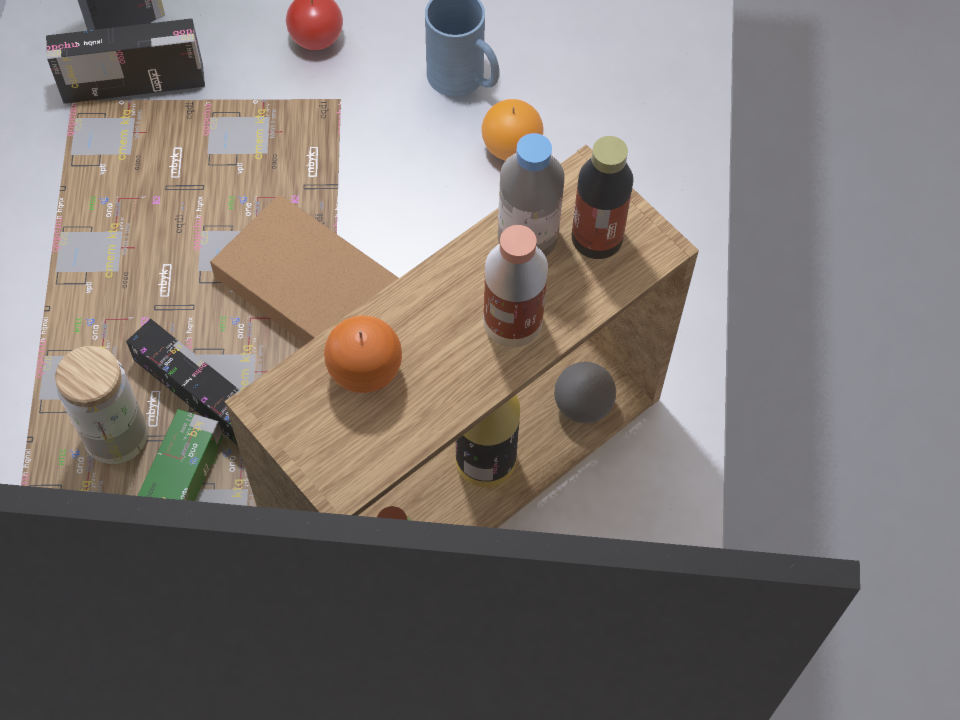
Comparing how far pixel (898, 71) and the ball at (585, 392) are from the camera, the farther is pixel (898, 71).
The scene depth at the jar at (101, 404) is 154 centimeters.
Relative to the camera, the box at (298, 270) is deeper than pixel (519, 689) by 42 centimeters.
Measured from the camera, pixel (557, 244) is 142 centimeters away.
